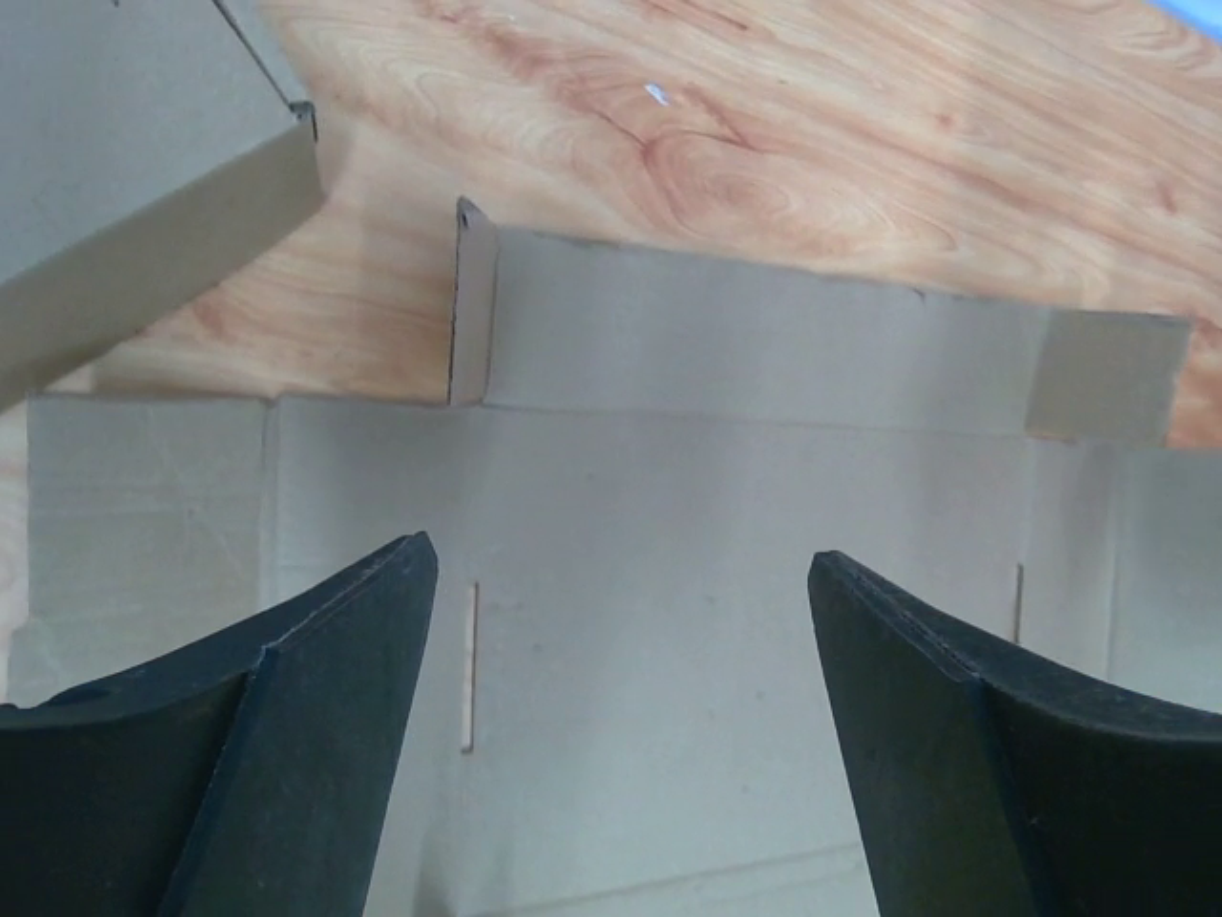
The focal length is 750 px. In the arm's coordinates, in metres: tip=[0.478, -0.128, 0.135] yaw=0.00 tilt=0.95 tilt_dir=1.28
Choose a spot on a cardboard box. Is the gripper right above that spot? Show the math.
Cardboard box: pixel (159, 151)
Where the gripper would land: (496, 522)
Error right in the picture ≈ -0.092 m
Error up in the picture ≈ 0.085 m
Picture right, in the arm's axes = (cos(yaw), sin(yaw)) = (cos(0.00), sin(0.00)) = (1.000, 0.000)
Picture up, in the arm's axes = (-sin(yaw), cos(yaw)) = (0.000, 1.000)
Move = error right · picture right + error up · picture up = -0.092 · (1.000, 0.000) + 0.085 · (0.000, 1.000) = (-0.092, 0.085) m
New position = tip + move = (0.478, -0.128) + (-0.092, 0.085) = (0.386, -0.043) m
Length of the move = √((-0.092)² + 0.085²) = 0.125 m
Lined up (within 0.02 m)? 0.125 ≥ 0.02, so no
